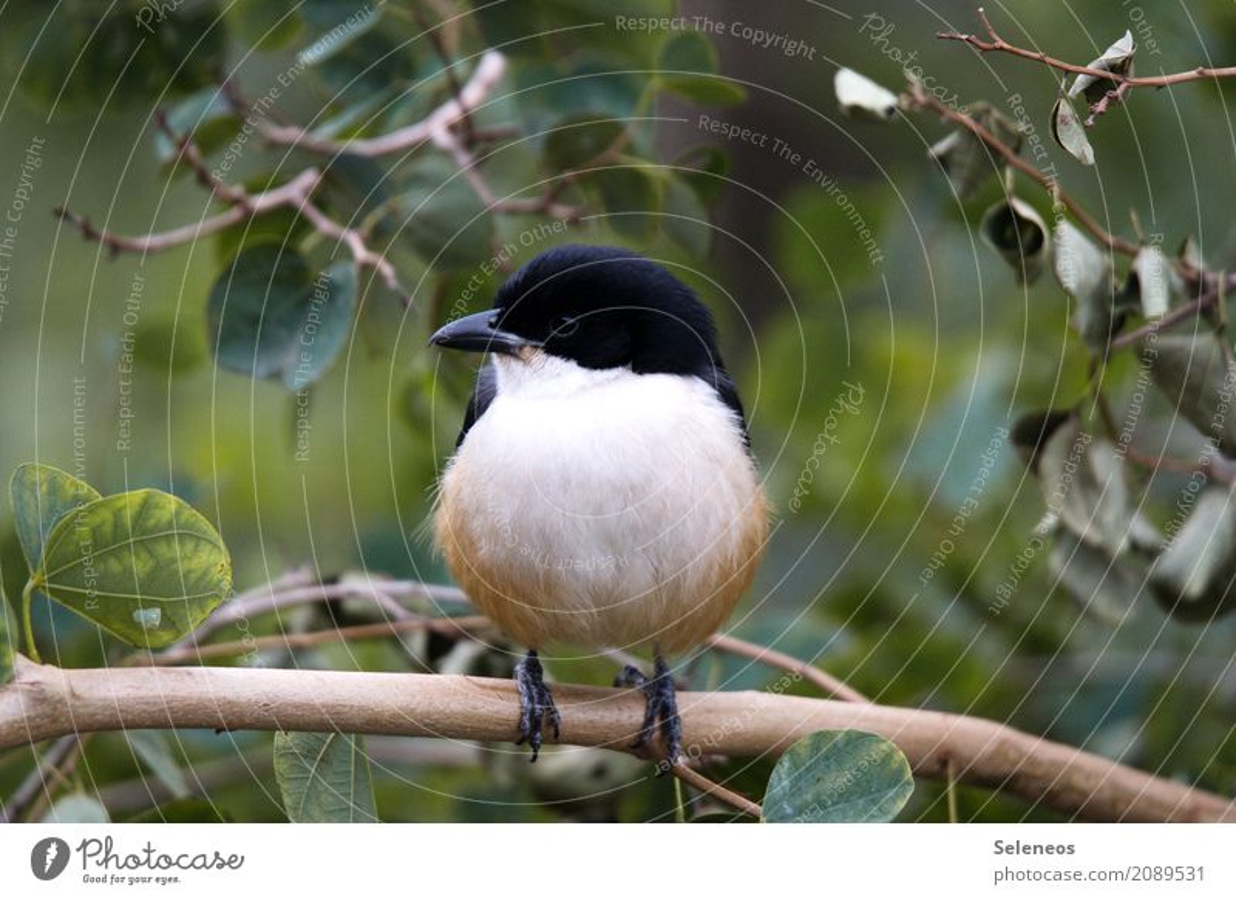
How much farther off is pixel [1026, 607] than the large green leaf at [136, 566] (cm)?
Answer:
17.5 cm.
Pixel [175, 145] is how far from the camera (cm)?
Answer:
55.6 cm.
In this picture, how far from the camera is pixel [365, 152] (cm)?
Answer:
56.8 cm.
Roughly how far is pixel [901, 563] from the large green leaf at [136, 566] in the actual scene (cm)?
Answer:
27.6 cm.
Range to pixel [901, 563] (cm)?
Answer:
65.8 cm.
